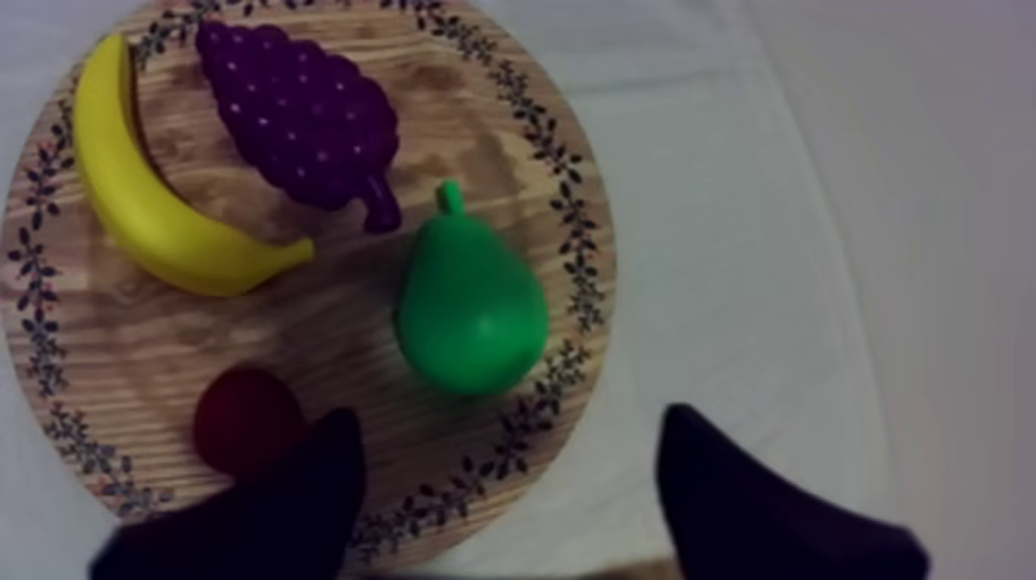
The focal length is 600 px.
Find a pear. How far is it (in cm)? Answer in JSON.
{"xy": [472, 318], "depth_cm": 22.6}
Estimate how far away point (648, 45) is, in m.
0.35
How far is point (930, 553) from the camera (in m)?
0.40
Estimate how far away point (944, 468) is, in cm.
37.5
